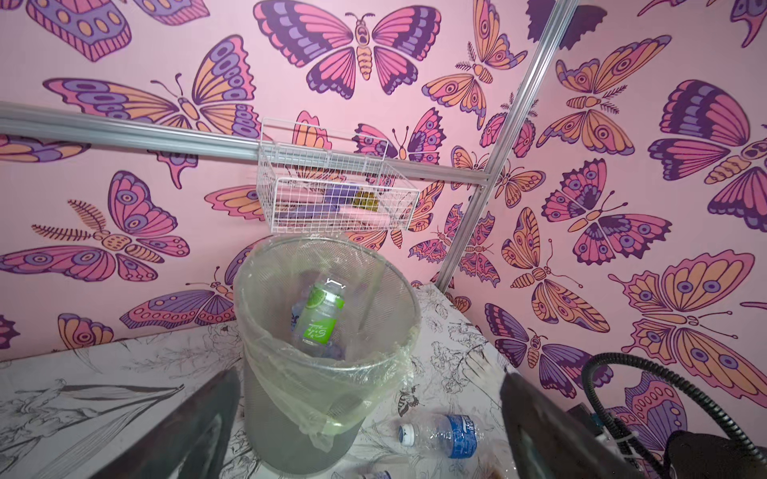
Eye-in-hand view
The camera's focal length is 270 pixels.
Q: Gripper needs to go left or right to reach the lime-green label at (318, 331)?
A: left
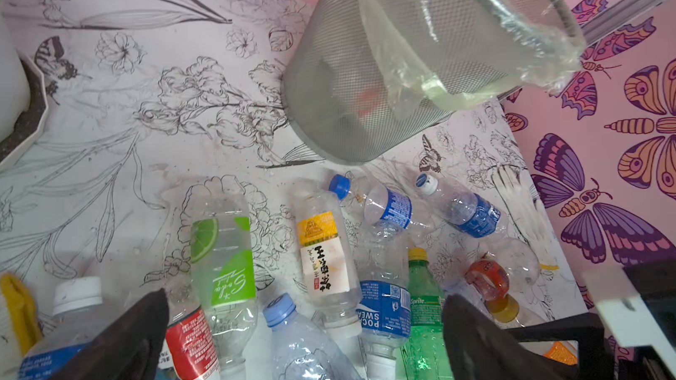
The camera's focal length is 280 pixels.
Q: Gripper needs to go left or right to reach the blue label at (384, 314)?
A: right
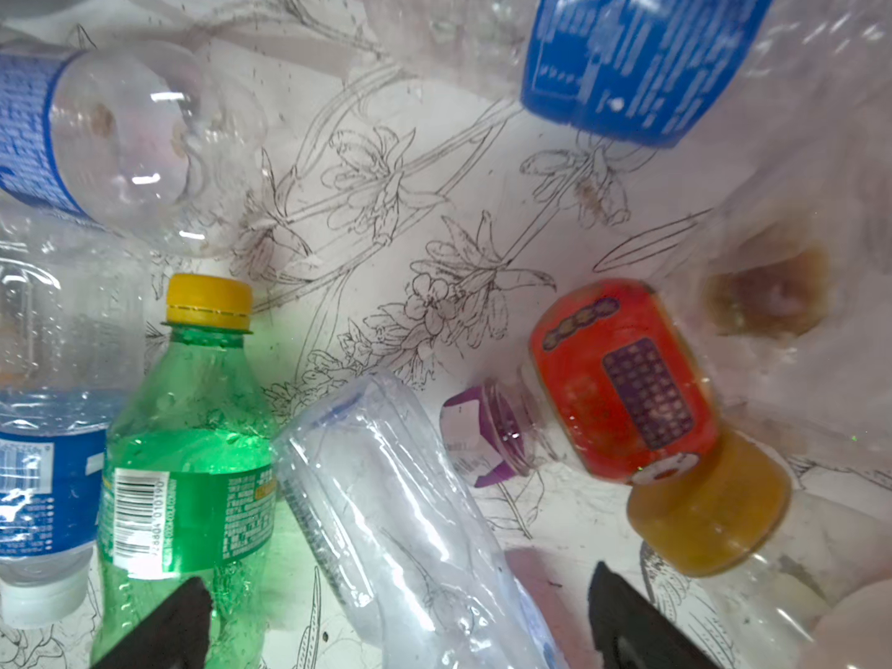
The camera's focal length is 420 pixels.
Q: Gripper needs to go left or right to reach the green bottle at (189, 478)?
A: left
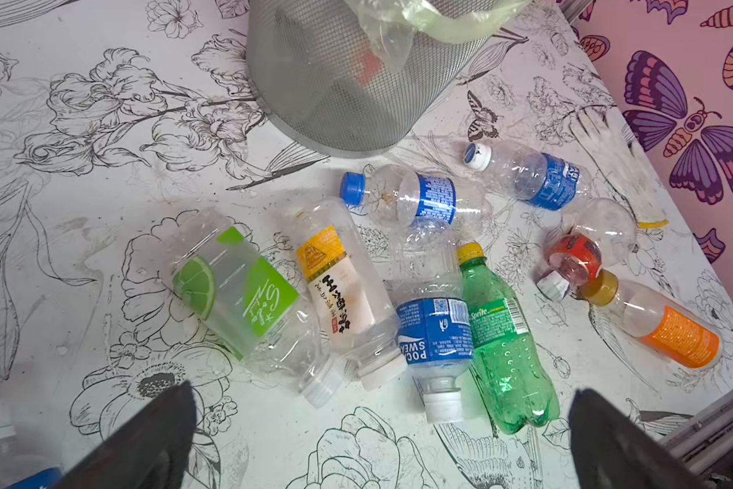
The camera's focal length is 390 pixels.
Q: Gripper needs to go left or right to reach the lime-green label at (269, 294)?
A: left
